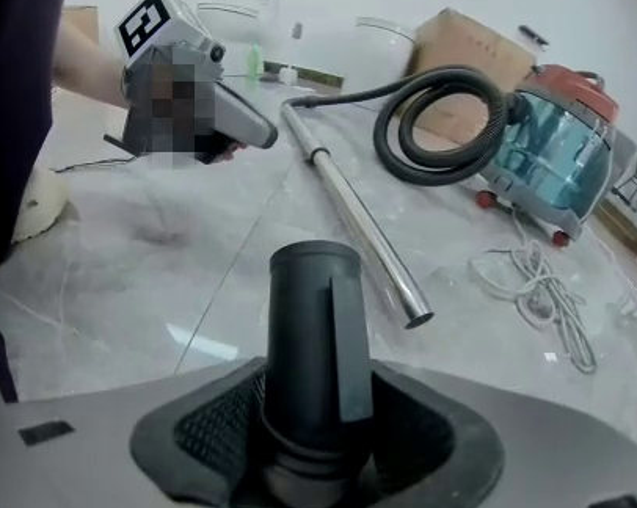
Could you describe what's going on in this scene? A gripper-mounted camera looks out over a glossy, pale tiled floor where a vacuum cleaner, its hose and a bundled cord are laid out. A person at the left holds a grey handheld device with a black-and-white square marker on it. A cardboard box and some whitish containers stand along the back.
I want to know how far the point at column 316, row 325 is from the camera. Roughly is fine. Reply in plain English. Close to 0.09 m.
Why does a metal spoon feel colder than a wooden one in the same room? Metal conducts heat away from your hand faster than wood does, so it feels colder even at the same temperature.
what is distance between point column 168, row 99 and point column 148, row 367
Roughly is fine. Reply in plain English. ~0.22 m
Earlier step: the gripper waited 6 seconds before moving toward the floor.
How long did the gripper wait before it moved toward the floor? It waited 6 seconds.
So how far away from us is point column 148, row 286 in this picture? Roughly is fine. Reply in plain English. I'd say 0.20 m.
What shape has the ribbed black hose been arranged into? It is wound into a rounded coil of loops.
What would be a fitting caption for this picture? A wrist camera's view of a cleaning machine and its parts spread across a shiny tiled floor.
